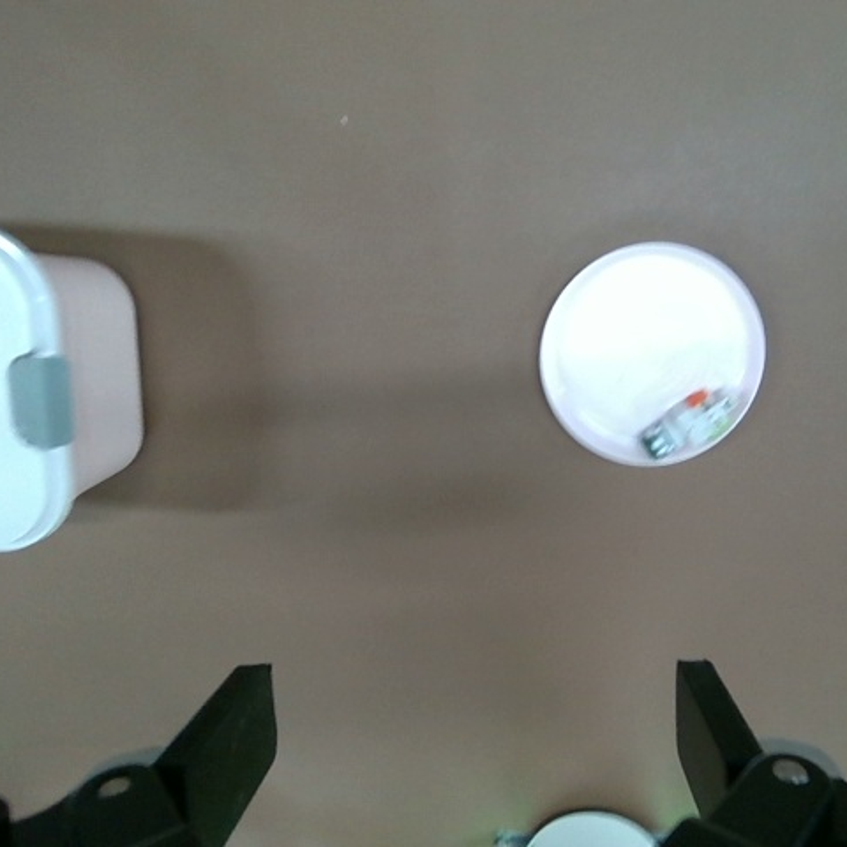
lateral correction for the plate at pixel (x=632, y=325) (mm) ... right by 109
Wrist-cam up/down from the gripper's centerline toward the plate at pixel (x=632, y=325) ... up
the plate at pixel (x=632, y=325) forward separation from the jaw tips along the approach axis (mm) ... 426
